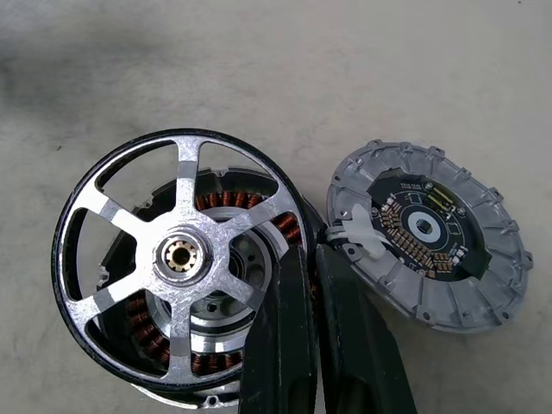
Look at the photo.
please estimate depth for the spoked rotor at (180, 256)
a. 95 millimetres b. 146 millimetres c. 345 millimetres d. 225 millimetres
a.
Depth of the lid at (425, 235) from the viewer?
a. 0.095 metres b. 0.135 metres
b.
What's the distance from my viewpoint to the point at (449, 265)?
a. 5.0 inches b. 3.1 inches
a.
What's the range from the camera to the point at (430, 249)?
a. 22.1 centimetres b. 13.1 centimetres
b.
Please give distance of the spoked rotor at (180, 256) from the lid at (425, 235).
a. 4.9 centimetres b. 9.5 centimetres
b.
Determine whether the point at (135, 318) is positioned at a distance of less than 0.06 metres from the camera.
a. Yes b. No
b.
